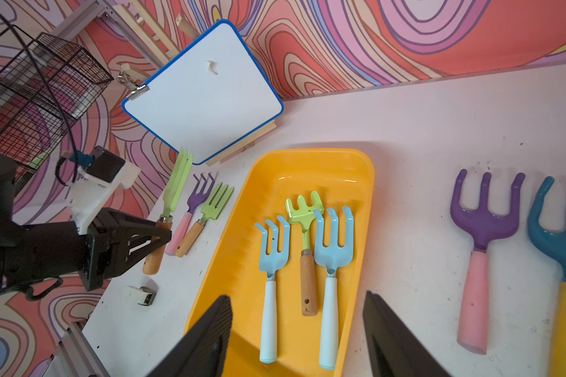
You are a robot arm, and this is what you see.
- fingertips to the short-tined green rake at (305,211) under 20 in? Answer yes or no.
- yes
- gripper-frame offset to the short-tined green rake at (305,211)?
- 0.1 in right, 5.4 in down, 11.0 in forward
